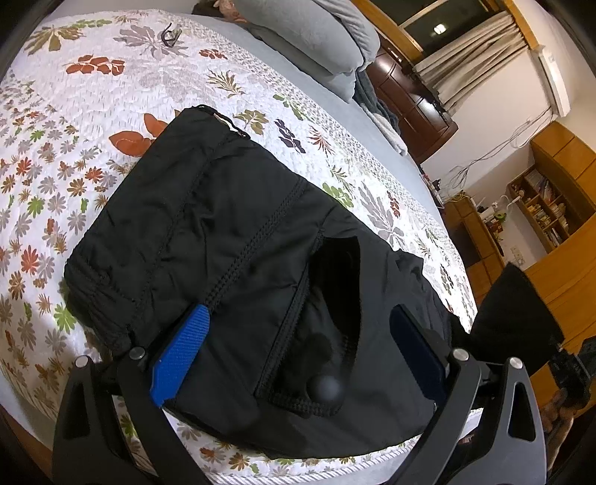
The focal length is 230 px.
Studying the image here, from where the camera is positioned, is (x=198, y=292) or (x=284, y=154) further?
(x=284, y=154)

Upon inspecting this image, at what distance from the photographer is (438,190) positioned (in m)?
2.07

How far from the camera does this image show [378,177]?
64.3cm

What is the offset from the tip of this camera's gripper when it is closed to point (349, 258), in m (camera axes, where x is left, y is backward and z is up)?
(-0.034, -0.026, 0.027)

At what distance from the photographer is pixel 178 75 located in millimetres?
218

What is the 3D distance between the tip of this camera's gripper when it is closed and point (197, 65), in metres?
0.40

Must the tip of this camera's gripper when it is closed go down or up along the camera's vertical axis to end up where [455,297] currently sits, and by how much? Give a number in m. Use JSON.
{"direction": "down", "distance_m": 0.117}

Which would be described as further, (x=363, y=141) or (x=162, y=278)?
(x=363, y=141)

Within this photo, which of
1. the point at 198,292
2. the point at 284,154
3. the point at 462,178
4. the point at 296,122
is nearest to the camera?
the point at 198,292

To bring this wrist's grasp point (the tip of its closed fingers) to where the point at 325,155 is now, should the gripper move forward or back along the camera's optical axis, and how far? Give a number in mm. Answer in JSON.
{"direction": "forward", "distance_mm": 309}

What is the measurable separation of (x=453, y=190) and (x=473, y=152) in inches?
20.65

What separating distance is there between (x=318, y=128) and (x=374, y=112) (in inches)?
39.07

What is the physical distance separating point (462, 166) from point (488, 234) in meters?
0.78

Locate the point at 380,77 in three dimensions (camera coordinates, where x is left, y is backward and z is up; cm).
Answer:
(-64.4, -138.8, 135.1)

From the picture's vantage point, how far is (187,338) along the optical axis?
80mm

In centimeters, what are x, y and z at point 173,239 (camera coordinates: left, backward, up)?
(6.2, -10.2, 0.3)

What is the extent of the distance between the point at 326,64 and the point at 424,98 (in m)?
1.27

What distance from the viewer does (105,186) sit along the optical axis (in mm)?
103

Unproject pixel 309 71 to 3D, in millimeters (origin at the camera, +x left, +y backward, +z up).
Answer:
(-45, -832, 798)

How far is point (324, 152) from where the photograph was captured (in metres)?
0.45

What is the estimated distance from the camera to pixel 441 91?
1281mm

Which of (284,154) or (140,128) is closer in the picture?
(140,128)

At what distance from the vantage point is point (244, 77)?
0.36 metres

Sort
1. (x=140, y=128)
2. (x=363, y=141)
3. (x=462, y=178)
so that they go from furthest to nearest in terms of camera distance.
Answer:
(x=462, y=178)
(x=363, y=141)
(x=140, y=128)

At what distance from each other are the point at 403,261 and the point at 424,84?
1977 millimetres

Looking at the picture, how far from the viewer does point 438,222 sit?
1016 millimetres

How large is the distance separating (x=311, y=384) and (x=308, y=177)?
276 mm
